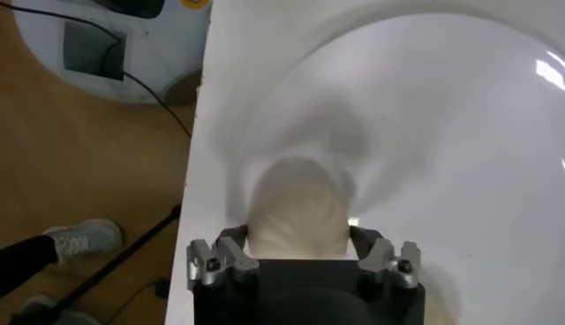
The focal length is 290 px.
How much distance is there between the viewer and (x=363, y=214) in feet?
0.806

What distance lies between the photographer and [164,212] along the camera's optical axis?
1.052 meters

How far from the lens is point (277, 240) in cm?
22.3

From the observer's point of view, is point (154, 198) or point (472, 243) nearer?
point (472, 243)

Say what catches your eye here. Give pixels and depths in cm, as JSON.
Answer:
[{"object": "white plate", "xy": [440, 115], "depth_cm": 23.4}]

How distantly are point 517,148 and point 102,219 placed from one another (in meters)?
1.210

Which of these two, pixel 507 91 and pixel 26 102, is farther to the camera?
pixel 26 102

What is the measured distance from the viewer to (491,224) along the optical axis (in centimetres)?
24.2

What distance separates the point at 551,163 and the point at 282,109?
0.220m

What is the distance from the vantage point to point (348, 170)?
0.242m

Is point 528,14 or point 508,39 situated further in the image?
point 528,14

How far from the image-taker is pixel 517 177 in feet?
0.777

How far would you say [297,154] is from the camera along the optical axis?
237 millimetres

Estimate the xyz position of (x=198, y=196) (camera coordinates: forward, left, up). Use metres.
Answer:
(0.255, 0.077, -0.027)

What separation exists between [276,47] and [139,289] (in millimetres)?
1134

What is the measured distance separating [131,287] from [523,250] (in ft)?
3.929

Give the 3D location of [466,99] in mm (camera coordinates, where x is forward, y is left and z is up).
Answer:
(230, -143, 53)

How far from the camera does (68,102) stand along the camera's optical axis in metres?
1.035
